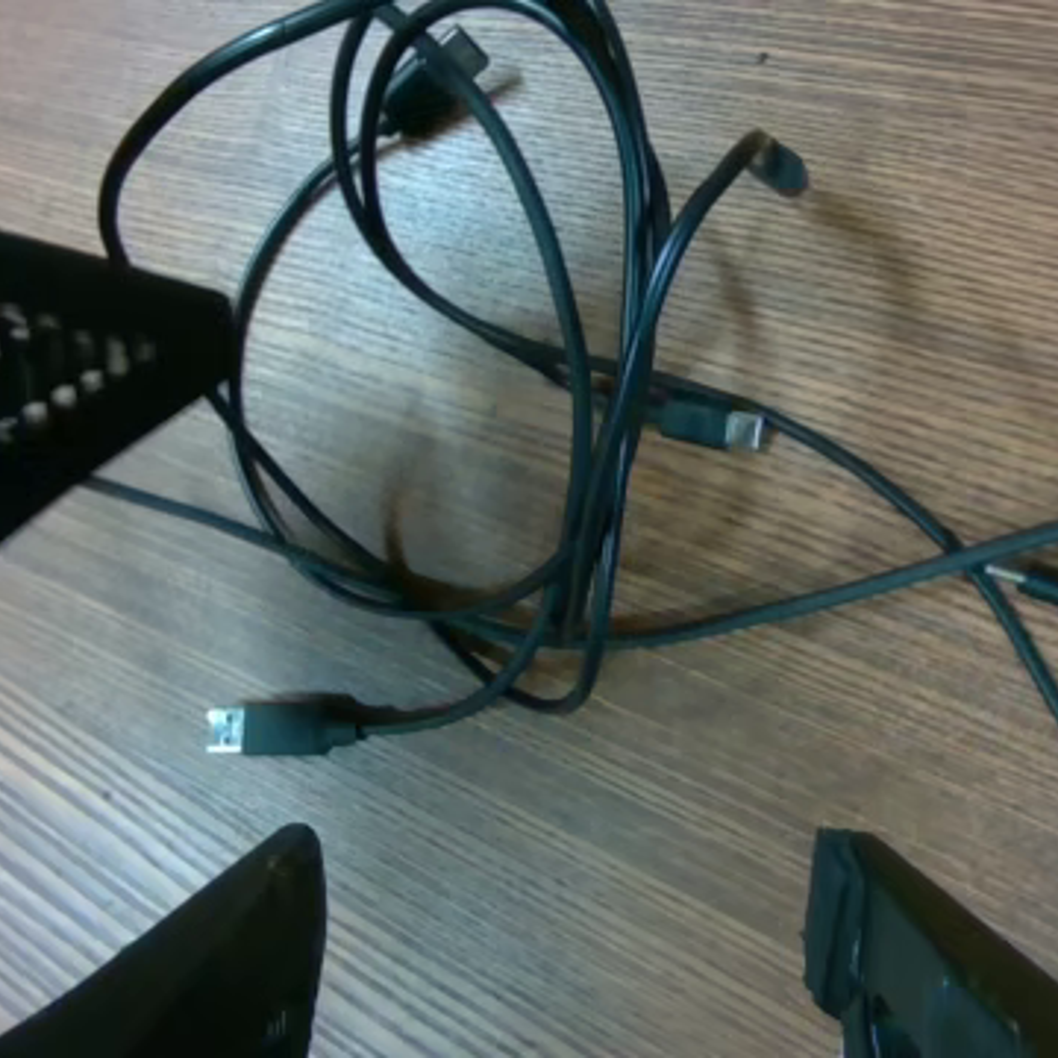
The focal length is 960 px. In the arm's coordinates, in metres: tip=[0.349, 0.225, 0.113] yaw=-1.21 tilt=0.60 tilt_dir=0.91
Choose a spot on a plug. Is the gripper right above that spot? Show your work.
Plug: pixel (292, 724)
Going straight down, the gripper lands at: (775, 725)
Error right in the picture ~ -0.124 m
Error up in the picture ~ -0.005 m
Picture right, in the arm's axes = (cos(yaw), sin(yaw)) = (cos(-1.21), sin(-1.21)) = (0.353, -0.936)
Picture up, in the arm's axes = (-sin(yaw), cos(yaw)) = (0.936, 0.353)
Move = error right * picture right + error up * picture up = -0.124 * (0.353, -0.936) + (-0.005) * (0.936, 0.353) = (-0.048, 0.114) m
Goal = tip + move = (0.349, 0.225) + (-0.048, 0.114) = (0.301, 0.339) m
Distance to move = sqrt((-0.048)**2 + 0.114**2) = 0.124 m
Lined up (within 0.02 m)? 0.124 >= 0.02, so no
